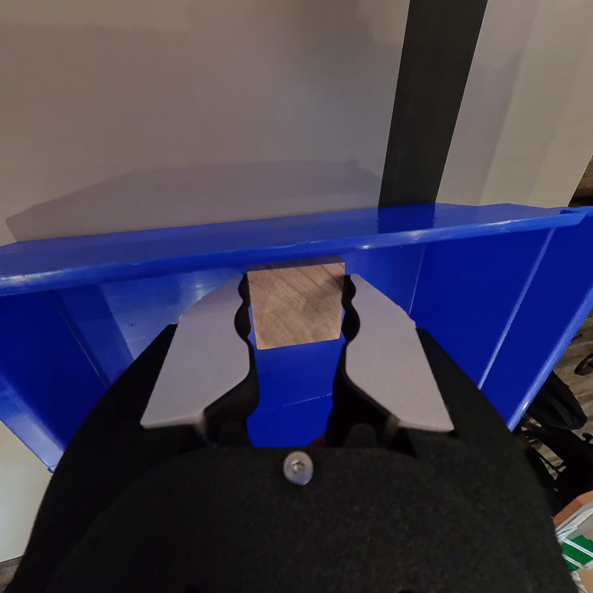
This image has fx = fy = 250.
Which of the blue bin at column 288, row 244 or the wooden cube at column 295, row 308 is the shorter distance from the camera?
the blue bin
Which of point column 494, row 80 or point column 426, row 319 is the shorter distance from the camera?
point column 494, row 80
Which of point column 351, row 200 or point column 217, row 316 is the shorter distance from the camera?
point column 217, row 316
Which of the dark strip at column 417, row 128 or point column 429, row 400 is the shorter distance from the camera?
point column 429, row 400
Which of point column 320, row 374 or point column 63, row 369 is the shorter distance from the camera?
point column 63, row 369
